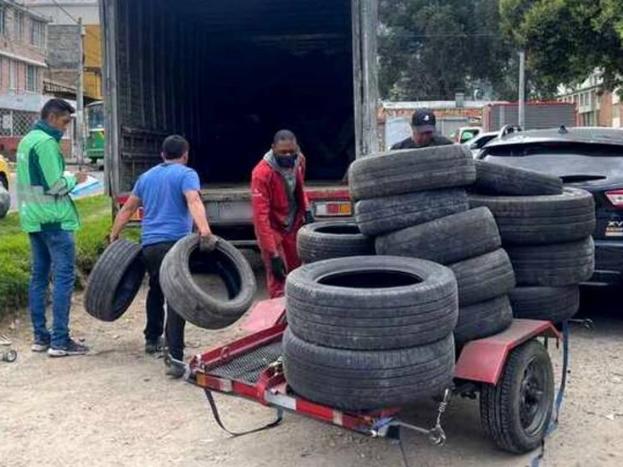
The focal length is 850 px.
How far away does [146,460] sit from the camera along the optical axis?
434 cm

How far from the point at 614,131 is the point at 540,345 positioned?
166 inches

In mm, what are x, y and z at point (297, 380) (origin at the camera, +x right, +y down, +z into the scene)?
(-61, 665, 3832)

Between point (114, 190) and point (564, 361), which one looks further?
point (114, 190)

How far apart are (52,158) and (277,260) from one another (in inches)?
71.8

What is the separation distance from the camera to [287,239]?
698 cm

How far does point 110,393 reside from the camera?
17.8 ft

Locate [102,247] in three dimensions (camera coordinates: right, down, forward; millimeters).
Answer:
(-2340, 152, 9506)

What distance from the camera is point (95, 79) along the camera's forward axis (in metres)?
57.7

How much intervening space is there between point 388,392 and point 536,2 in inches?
713

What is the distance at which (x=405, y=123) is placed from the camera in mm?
33244

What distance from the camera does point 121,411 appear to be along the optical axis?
16.7 feet

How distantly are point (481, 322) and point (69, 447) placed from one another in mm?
2266

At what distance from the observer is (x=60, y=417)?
499cm

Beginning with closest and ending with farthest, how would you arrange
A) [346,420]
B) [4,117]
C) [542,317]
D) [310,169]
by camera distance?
[346,420] < [542,317] < [310,169] < [4,117]

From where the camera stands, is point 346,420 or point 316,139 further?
point 316,139

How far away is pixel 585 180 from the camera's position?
6.79 meters

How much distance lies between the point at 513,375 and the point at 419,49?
44.8 m

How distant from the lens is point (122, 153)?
341 inches

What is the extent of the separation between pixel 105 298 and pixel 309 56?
26.2 ft

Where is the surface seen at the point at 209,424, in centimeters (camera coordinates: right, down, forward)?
(-58, 109, 487)

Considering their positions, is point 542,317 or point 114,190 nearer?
point 542,317

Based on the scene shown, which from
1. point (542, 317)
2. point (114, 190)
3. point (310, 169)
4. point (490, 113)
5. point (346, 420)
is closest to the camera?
point (346, 420)
